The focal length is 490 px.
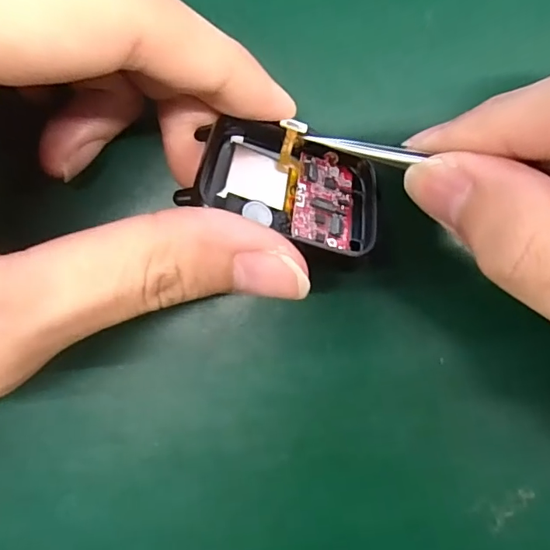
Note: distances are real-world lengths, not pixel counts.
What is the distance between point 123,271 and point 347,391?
0.242ft

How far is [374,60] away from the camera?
0.441ft

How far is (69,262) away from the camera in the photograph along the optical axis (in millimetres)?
91

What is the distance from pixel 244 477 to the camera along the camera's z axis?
0.135 metres

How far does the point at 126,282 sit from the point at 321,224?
0.047 meters

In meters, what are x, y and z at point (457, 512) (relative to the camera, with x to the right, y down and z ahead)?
(0.051, 0.066, 0.135)

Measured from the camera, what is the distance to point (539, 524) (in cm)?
13.3

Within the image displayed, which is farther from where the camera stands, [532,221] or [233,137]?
[233,137]

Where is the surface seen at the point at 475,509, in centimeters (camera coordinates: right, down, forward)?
(5.5, 6.5, 13.5)

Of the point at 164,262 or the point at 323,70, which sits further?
the point at 323,70

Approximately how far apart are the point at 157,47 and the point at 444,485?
0.129 m

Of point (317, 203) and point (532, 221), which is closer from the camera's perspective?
point (532, 221)

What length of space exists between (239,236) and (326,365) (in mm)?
56

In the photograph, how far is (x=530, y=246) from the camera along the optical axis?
0.090m

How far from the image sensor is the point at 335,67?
0.440 ft

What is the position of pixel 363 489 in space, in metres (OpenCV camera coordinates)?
(0.025, 0.060, 0.136)

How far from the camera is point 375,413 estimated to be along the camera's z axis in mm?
137

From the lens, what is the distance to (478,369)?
0.133 meters

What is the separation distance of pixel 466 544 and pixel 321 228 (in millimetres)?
98

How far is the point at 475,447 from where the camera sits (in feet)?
0.439
